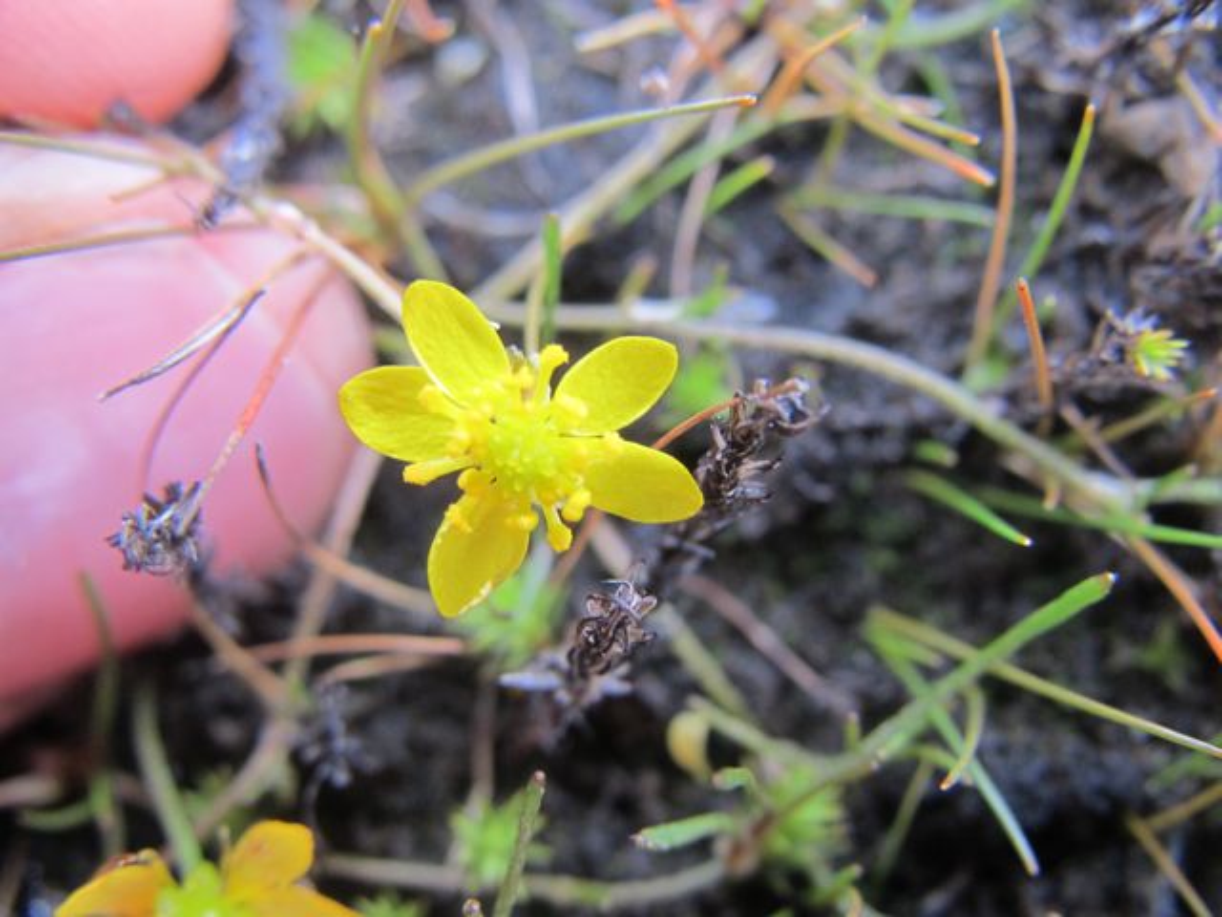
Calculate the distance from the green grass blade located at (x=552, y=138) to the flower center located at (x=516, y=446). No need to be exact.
1 cm
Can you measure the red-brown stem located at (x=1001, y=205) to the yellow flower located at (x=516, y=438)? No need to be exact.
2 cm
